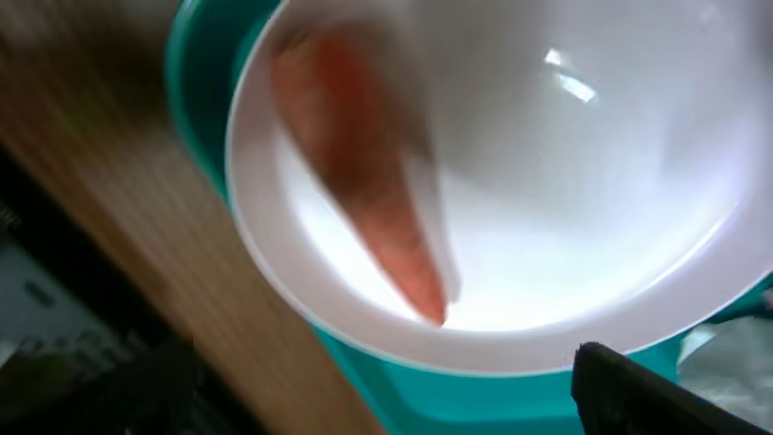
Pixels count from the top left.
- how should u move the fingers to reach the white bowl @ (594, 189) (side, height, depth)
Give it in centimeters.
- 7.7 cm to the right, 1.9 cm up and 6.4 cm forward
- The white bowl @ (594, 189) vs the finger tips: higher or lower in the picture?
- higher
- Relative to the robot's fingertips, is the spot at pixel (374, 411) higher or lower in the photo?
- lower
